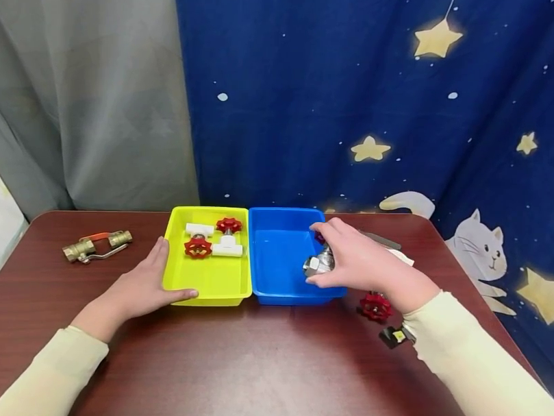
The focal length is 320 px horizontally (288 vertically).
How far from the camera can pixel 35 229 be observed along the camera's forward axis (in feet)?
2.271

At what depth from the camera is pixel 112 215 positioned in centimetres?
77.2

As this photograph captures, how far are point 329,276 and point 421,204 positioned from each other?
0.463 m

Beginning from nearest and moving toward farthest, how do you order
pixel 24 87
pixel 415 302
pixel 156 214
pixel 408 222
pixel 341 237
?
1. pixel 415 302
2. pixel 341 237
3. pixel 24 87
4. pixel 156 214
5. pixel 408 222

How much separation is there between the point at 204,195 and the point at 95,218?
279 millimetres

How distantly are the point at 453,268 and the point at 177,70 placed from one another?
729 millimetres

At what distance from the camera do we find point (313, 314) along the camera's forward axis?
629 mm

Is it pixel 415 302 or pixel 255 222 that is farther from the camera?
pixel 255 222

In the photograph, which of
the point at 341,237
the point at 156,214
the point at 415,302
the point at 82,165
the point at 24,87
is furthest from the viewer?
the point at 156,214

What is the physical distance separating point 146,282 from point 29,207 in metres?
0.423

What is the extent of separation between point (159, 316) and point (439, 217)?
2.388 feet

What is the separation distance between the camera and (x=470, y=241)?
0.732 meters

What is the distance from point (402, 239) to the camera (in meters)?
0.811

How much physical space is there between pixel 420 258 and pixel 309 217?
0.879ft

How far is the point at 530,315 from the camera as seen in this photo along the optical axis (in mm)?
614

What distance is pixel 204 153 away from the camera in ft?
2.237

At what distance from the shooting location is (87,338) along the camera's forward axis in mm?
425

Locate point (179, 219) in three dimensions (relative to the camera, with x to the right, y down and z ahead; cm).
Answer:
(-22.3, 3.0, 72.5)

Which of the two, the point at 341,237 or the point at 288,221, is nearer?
the point at 341,237

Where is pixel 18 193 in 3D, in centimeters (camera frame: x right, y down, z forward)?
(-58.1, -3.6, 67.4)

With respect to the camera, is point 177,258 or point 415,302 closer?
point 415,302

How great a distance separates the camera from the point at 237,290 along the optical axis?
639 millimetres

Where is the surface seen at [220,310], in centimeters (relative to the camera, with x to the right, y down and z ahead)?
(-10.9, 21.8, 61.3)
